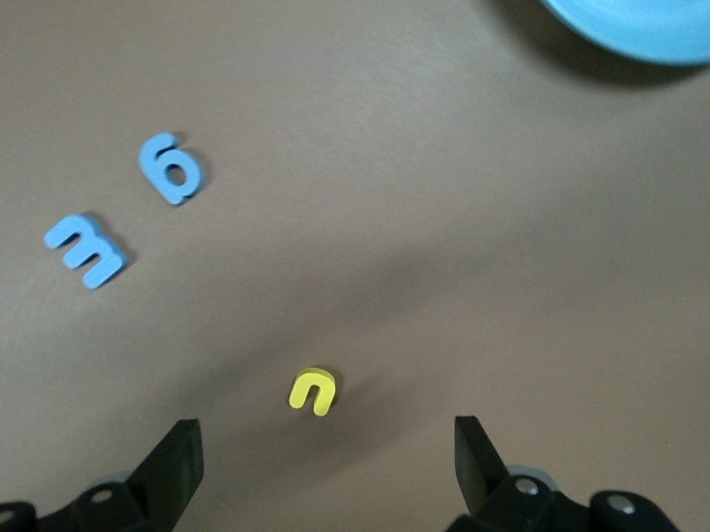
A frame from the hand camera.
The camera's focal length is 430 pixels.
Prompt: Trading the positions of the yellow n-shaped letter at (312, 377) and the small blue letter at (82, 226), which of them, the small blue letter at (82, 226) or the yellow n-shaped letter at (312, 377), moves to the left?
Response: the yellow n-shaped letter

Prompt: In the camera's image, would moving the yellow n-shaped letter at (312, 377) straight to the left head it toward the small blue letter at (82, 226)?
Response: yes

